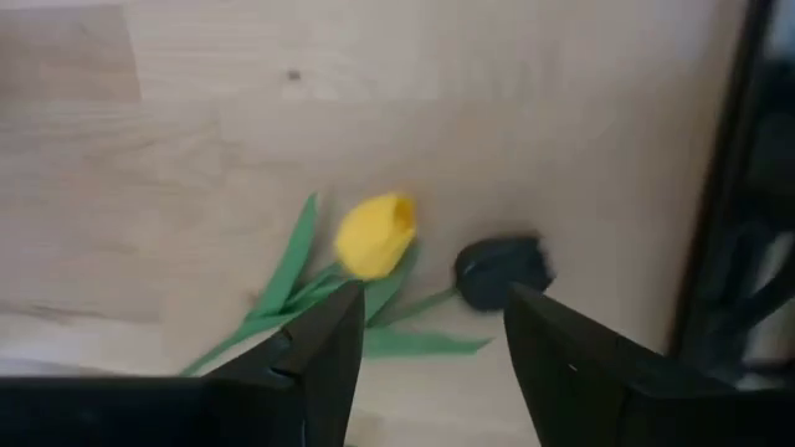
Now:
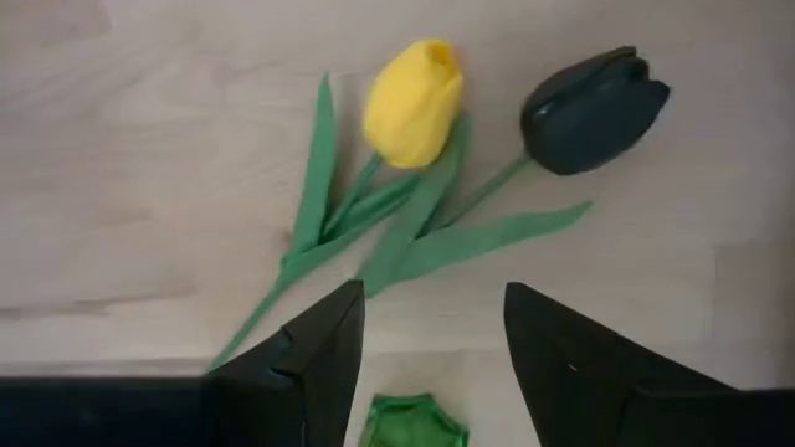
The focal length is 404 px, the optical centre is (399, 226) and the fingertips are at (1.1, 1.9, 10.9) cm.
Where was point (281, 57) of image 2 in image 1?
[281, 163]
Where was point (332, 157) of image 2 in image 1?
[305, 252]
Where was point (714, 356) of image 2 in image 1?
out of view
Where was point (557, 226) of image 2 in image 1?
[465, 350]
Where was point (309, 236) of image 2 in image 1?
[274, 305]
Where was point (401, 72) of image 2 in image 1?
[372, 216]
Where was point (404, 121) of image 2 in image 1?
[367, 251]
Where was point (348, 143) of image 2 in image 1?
[320, 241]
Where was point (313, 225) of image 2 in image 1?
[280, 298]
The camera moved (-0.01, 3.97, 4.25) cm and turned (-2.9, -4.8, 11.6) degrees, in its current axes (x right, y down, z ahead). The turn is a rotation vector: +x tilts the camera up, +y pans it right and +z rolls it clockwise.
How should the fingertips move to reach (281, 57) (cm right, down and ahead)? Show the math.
In image 1: (281, 163)
Lens distortion: small
With the camera's turn undone = (281, 163) rotated by (2.9, 4.8, -11.6) degrees = (304, 165)
Shift in y = 165 − 57 = 108 px
Pixels from centre = 165 − 226 = -61 px
Depth = (focal length × move down − pixels from centre × move ahead) / shift = (404 × 3.97 − (-61) × 4.25) / 108 = (1603.88 − (-259.25)) / 108 = 1863.13 / 108 = 17.3 cm
Right of the camera = (x − centre x) × depth / focal length = (281 − 399) × 17.3 / 404 = -5.1 cm
Down from the camera = (y − centre y) × depth / focal length = (57 − 226) × 17.3 / 404 = -7.2 cm
From the fingertips = (right, down, depth) − fingertips = (-5.1, -7.2, 17.3) − (1.1, 1.9, 10.9) = (-6.2, -9.1, 6.4) cm
Would the fingertips close on that exact spot? no
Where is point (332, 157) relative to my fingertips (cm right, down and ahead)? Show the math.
In image 1: (305, 252)
Lens distortion: small
With the camera's turn undone = (305, 252) rotated by (2.9, 4.8, -11.6) degrees = (345, 246)
Shift in y = 246 − 157 = 89 px
Pixels from centre = 246 − 226 = 20 px
Depth = (focal length × move down − pixels from centre × move ahead) / shift = (404 × 3.97 − 20 × 4.25) / 89 = (1603.88 − 85) / 89 = 1518.88 / 89 = 17.1 cm
Right of the camera = (x − centre x) × depth / focal length = (332 − 399) × 17.1 / 404 = -2.8 cm
Down from the camera = (y − centre y) × depth / focal length = (157 − 226) × 17.1 / 404 = -2.9 cm
From the fingertips = (right, down, depth) − fingertips = (-2.8, -2.9, 17.1) − (1.1, 1.9, 10.9) = (-3.9, -4.8, 6.2) cm
Would the fingertips close on that exact spot? no
